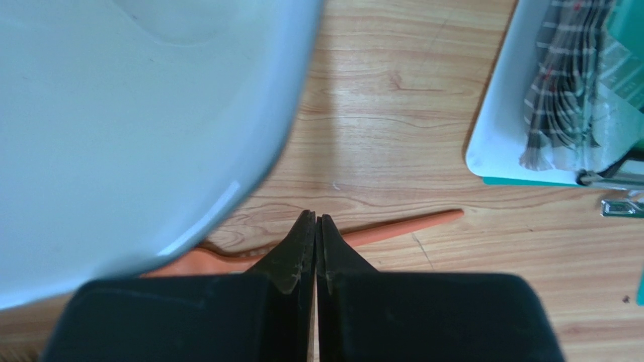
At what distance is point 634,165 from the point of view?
0.14 metres

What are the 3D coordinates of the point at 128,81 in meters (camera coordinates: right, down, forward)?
(-0.078, -0.041, 0.133)

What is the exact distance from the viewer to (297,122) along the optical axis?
0.483 feet

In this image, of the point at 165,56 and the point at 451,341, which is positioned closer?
the point at 451,341

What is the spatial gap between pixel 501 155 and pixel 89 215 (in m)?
0.21

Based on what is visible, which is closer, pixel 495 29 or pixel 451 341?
pixel 451 341

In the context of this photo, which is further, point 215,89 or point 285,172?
point 285,172

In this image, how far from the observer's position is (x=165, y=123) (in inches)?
5.60

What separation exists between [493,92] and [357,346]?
5.90 inches

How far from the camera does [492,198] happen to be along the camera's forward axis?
17.6cm

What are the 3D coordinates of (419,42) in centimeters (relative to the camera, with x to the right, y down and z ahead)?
(4.3, -5.7, 13.5)

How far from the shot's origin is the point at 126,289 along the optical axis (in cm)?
3.4

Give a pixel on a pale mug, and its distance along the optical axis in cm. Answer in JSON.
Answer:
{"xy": [113, 113], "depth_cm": 13.8}

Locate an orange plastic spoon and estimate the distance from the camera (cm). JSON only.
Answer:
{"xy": [404, 224], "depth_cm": 17.8}

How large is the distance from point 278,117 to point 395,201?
0.08m

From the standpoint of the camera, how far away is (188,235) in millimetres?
171

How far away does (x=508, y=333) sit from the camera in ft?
0.10

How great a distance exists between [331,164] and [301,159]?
15 millimetres

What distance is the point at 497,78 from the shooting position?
0.472ft
